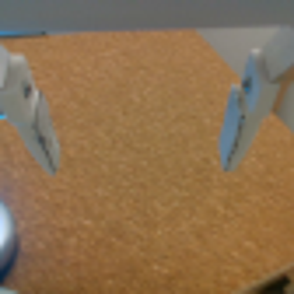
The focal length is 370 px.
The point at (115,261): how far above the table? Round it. about 0.00 meters
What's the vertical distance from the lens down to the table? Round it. about 0.29 meters
